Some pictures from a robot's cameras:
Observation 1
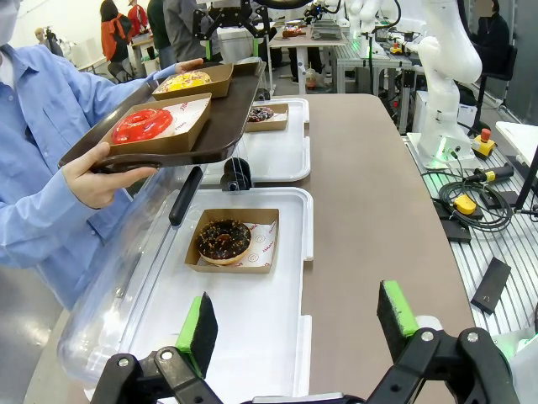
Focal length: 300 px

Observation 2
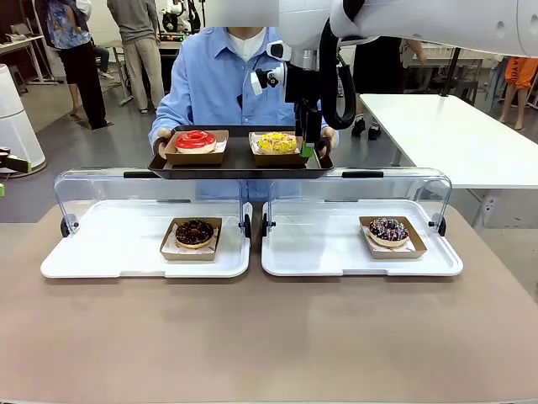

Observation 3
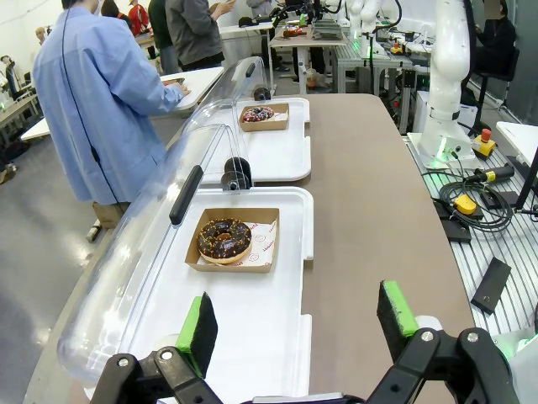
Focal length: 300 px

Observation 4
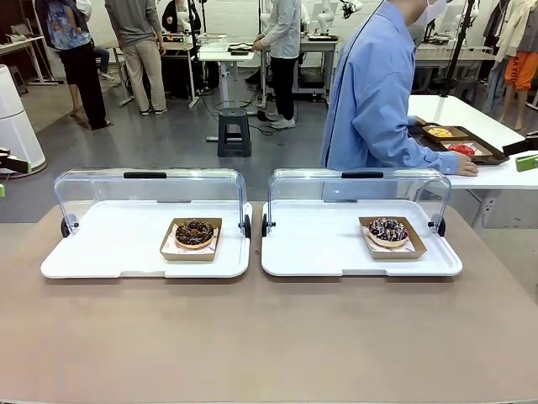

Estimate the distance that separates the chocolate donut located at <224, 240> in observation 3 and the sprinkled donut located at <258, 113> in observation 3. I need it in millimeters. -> 491 millimeters
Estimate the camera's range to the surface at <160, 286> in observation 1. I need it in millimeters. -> 474 millimeters
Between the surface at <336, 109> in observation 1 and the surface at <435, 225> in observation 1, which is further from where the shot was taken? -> the surface at <336, 109> in observation 1
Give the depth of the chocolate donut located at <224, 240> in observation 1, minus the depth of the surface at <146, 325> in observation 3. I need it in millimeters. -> 83 millimeters
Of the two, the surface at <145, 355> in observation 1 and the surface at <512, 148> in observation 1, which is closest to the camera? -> the surface at <145, 355> in observation 1
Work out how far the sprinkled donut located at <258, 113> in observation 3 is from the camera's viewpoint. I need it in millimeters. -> 866 millimeters
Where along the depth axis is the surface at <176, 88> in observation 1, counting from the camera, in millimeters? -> 515 millimeters
